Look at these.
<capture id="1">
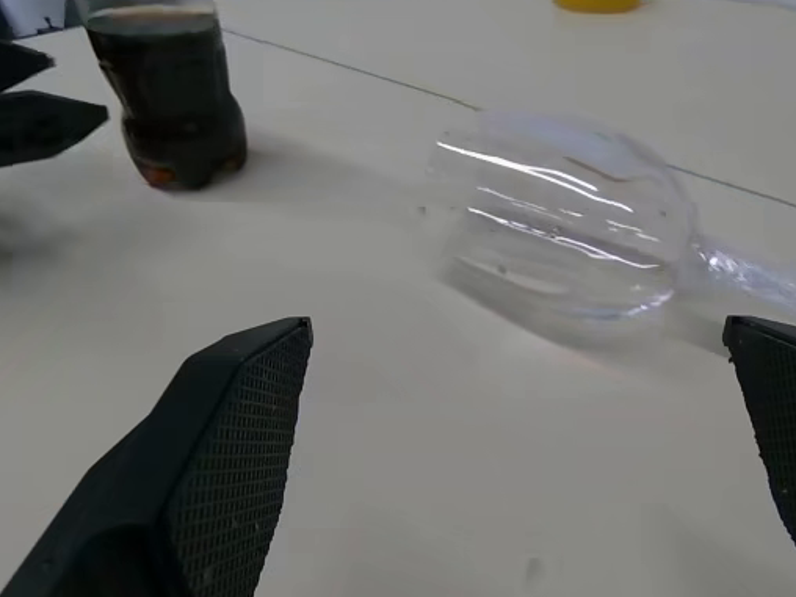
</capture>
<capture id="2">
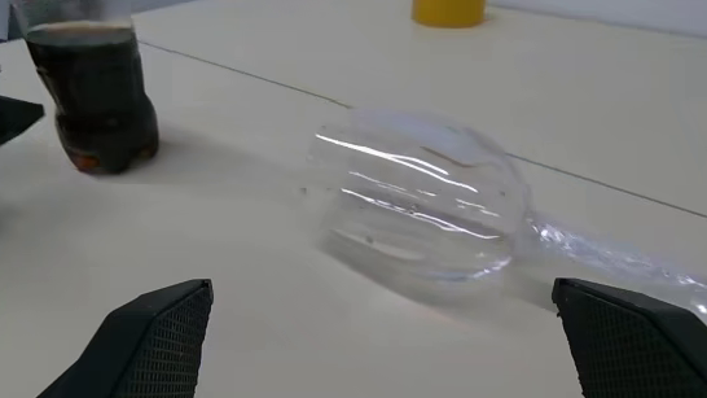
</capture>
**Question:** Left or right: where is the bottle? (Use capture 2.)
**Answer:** Left

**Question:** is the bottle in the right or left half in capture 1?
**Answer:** Left

